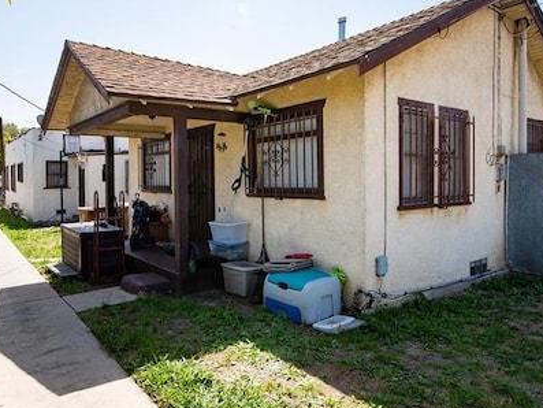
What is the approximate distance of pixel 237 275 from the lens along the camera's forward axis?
6907 millimetres

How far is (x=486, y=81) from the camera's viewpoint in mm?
7837

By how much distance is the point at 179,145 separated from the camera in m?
6.59

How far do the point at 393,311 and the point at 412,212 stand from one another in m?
1.55

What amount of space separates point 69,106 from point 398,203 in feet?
25.2

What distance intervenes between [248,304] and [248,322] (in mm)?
868

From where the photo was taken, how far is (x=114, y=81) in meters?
6.02

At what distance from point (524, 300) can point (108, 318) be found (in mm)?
6390

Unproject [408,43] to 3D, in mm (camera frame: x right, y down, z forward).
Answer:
(1890, -2251, 5712)

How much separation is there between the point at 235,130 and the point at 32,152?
13.4m

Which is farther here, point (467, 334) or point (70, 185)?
point (70, 185)

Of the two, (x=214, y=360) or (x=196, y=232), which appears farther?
(x=196, y=232)

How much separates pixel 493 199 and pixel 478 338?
12.4ft

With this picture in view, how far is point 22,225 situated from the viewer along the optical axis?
16.6 meters

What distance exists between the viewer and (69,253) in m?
8.76

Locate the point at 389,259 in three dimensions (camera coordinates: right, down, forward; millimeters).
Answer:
(1694, 788, 6194)

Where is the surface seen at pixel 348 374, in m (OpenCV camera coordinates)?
(0.75, 1.69, 4.30)

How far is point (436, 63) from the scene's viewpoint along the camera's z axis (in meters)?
6.85

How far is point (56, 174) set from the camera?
1767 cm

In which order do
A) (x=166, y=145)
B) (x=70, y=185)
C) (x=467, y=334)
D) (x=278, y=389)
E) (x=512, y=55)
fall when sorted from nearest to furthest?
(x=278, y=389)
(x=467, y=334)
(x=512, y=55)
(x=166, y=145)
(x=70, y=185)

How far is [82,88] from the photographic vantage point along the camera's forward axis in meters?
8.37

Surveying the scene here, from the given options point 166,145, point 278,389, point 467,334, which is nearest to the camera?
point 278,389

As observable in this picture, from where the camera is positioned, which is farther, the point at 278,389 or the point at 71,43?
the point at 71,43
